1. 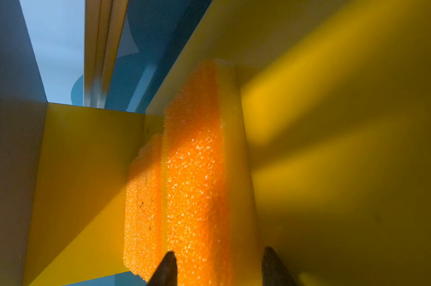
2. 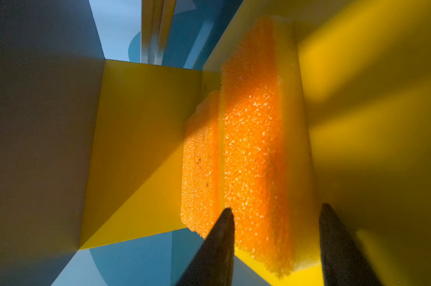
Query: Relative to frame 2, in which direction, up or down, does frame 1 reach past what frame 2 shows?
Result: up
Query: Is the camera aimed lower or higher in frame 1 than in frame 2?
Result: higher
